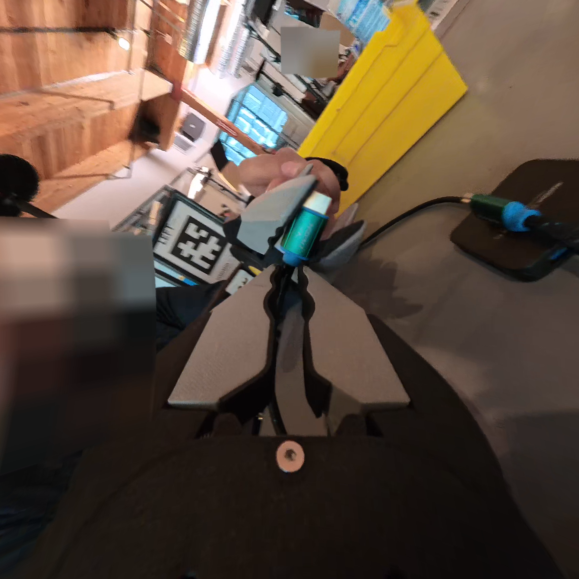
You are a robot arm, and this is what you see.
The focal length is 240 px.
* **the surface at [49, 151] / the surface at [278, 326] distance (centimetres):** 469
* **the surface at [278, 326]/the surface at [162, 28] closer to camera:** surface at [278, 326]
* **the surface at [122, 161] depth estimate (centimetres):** 441
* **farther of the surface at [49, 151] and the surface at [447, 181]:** surface at [49, 151]
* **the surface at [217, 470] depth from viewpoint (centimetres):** 5
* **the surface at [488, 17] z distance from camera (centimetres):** 31
